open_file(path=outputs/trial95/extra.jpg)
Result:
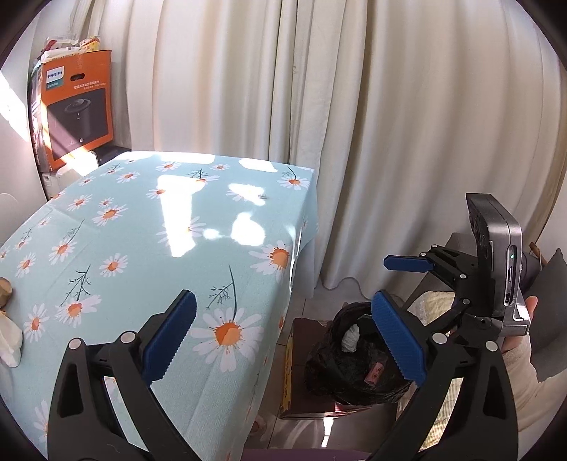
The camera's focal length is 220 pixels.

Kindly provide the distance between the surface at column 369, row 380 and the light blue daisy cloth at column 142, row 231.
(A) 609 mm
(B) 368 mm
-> A
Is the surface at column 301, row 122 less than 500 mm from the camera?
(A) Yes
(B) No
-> B
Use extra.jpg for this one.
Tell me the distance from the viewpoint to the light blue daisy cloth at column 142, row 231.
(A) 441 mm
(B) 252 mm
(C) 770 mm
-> B
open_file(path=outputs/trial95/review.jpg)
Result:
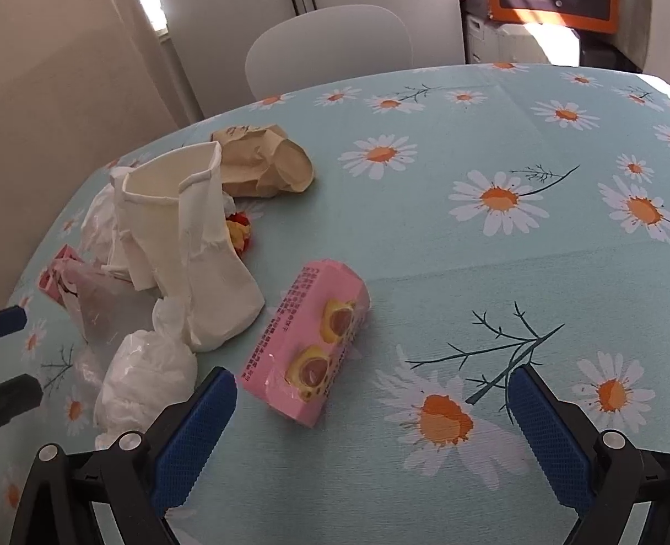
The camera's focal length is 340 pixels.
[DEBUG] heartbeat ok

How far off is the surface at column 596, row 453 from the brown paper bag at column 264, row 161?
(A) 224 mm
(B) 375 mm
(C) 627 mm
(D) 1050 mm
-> A
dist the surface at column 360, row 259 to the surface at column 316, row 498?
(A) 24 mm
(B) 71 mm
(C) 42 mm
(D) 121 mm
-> D
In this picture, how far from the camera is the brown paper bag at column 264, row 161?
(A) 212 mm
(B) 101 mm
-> A
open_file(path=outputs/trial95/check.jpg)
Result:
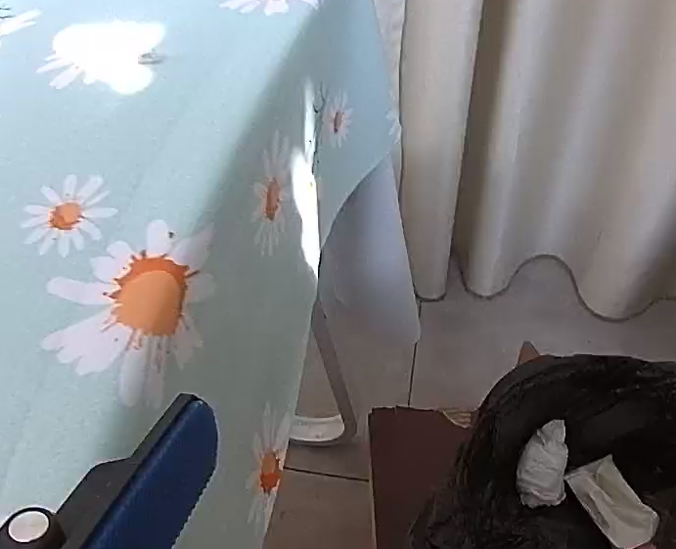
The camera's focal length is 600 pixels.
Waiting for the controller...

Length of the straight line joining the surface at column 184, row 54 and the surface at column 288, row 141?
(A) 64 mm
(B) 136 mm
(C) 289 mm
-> A
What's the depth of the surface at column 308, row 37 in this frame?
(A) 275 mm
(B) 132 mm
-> A
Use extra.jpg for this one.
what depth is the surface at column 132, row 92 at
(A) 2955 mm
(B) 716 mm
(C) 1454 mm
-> B
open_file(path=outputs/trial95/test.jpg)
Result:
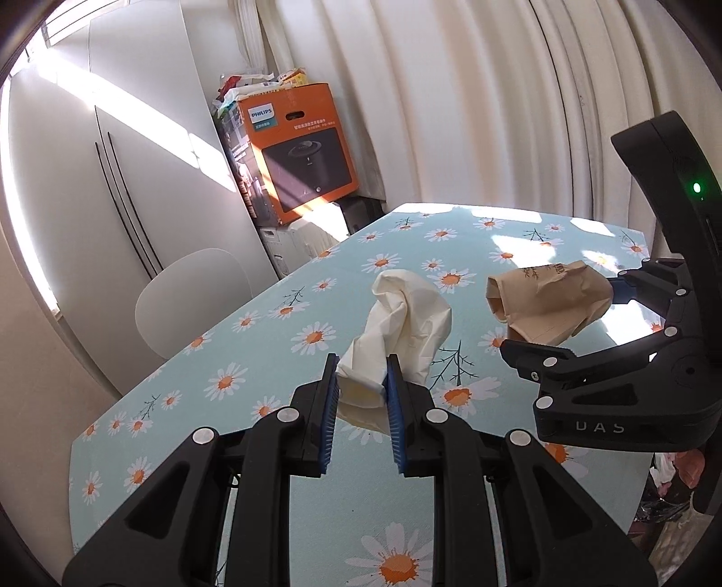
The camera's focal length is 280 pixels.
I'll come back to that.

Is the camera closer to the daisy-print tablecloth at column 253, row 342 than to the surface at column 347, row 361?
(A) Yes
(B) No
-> B
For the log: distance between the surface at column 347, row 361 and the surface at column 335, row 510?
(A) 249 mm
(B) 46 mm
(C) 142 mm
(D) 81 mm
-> C
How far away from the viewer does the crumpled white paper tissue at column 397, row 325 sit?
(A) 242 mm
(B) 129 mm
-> B
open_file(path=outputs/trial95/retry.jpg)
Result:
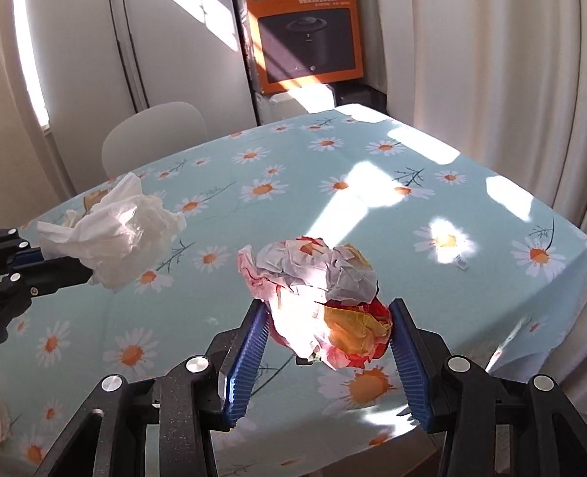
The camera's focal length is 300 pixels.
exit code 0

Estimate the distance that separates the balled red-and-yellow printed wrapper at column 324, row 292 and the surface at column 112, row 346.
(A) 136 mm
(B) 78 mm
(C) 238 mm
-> C
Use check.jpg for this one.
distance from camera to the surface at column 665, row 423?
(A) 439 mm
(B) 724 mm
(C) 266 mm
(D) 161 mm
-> A
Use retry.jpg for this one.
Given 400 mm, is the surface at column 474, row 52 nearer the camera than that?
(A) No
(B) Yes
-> A
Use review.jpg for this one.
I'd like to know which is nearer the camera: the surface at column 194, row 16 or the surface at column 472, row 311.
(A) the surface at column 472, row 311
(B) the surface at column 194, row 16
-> A
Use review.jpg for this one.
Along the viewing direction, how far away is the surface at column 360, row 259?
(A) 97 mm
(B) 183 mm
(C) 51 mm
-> B
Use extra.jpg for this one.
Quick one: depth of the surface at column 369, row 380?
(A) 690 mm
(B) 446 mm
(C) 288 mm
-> B
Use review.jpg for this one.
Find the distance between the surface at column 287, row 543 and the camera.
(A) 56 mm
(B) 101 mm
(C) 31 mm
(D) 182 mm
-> B
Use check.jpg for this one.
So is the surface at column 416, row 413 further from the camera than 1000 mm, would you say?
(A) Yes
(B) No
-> B
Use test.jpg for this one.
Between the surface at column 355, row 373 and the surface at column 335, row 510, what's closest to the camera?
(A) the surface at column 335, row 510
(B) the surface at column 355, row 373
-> B
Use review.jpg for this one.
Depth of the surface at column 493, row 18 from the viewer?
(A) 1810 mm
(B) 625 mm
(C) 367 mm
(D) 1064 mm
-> B
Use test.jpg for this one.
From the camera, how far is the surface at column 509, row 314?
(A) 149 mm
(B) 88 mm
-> A
